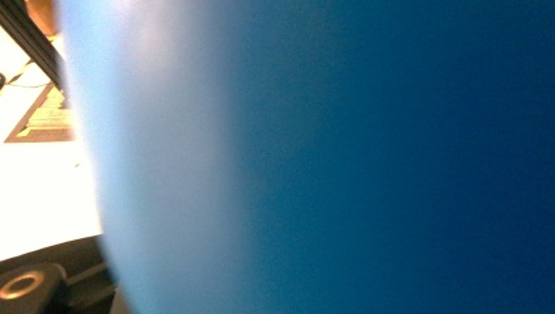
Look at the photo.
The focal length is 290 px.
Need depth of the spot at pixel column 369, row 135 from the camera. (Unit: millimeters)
42 millimeters
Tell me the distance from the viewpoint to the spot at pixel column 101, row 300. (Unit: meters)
0.068 meters
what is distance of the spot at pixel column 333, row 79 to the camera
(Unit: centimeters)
4.2 centimeters
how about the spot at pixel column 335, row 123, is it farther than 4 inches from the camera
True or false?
False
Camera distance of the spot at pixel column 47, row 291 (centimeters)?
6.2 centimeters
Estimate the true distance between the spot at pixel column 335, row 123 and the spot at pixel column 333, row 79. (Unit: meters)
0.007 meters
